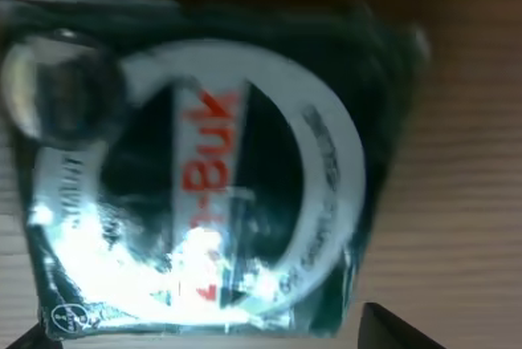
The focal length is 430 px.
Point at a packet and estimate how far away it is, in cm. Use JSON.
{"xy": [206, 117], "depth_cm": 6.8}
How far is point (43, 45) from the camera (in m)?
0.06
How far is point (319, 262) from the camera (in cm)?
7.7
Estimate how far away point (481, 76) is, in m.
0.09
